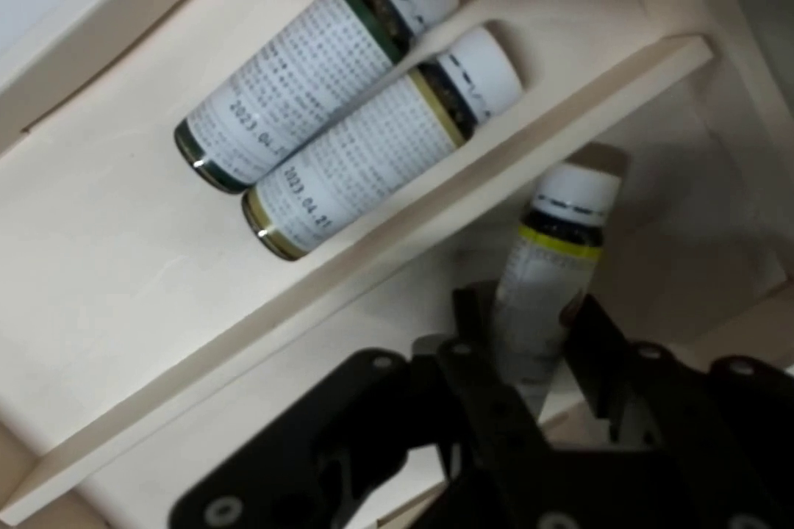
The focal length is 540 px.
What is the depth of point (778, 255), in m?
0.163
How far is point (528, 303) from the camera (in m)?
0.145
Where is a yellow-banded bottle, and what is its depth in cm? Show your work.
Position in the image: (545, 282)
Edges: (507, 257), (587, 288)
Size in pixels = √((587 - 507)² + (288 - 257)²) = 86 px
True size ≈ 2.3 cm
Distance = focal length · true size / size in pixels = 540 · 2.3 / 86 = 14.4 cm
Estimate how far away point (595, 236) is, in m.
0.143
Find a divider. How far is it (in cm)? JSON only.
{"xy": [357, 269], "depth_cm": 14.9}
